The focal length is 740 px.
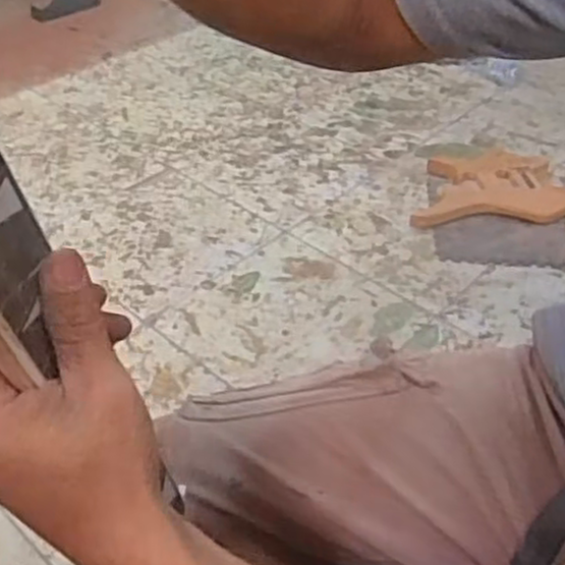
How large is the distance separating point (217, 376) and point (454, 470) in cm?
83.5

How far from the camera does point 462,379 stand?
22.99 inches

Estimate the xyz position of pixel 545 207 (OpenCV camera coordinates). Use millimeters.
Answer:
(590, -170, 1663)

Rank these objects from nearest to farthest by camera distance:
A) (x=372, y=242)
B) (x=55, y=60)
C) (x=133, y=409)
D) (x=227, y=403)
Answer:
(x=133, y=409) < (x=227, y=403) < (x=372, y=242) < (x=55, y=60)

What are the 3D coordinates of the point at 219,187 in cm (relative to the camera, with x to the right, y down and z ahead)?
(-15.3, -23.0, 178.4)

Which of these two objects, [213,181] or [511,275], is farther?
[213,181]

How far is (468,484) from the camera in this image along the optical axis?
0.540 m

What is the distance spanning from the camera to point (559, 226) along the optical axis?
1.650 m

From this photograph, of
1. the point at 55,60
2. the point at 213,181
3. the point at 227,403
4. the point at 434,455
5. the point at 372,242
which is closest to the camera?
the point at 434,455

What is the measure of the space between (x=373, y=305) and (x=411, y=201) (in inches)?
14.12

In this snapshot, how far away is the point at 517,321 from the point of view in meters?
1.447

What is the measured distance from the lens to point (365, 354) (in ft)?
4.564

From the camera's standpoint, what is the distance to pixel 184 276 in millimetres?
1542

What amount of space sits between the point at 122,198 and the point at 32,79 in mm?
709

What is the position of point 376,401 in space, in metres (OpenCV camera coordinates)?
(0.072, 0.091, 0.584)

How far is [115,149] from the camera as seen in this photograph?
6.282 feet

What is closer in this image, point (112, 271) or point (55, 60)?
point (112, 271)

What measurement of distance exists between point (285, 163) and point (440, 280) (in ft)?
1.794

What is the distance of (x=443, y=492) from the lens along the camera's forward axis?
0.543 m

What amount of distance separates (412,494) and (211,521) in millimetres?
162

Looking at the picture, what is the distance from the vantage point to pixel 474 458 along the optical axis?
0.546m

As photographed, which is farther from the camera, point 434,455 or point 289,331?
point 289,331

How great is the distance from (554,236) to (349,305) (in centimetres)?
50.7
